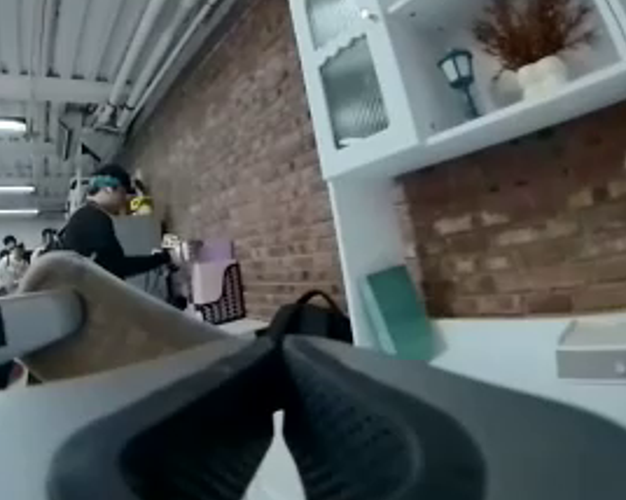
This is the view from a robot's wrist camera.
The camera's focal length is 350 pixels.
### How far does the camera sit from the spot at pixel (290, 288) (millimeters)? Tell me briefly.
Roughly 1589 millimetres from the viewpoint.

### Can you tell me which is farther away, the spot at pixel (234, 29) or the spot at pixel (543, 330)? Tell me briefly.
The spot at pixel (234, 29) is deeper.

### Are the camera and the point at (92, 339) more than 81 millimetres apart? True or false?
true

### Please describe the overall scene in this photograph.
A dark gripper extends into an indoor space with a brick wall and a white shelving unit that displays a small lantern and a white vase of reddish-brown foliage. A green, box-like object leans on the white surface below, near a black item with a looped handle. On the left, a person in dark clothing and a cap stands beneath a ceiling with exposed pipes.

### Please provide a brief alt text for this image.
Gripper facing white shelving and a brick wall

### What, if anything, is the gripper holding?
Nothing visible

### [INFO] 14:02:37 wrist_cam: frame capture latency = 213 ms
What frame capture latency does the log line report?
The log line reports a frame capture latency of 213 ms.

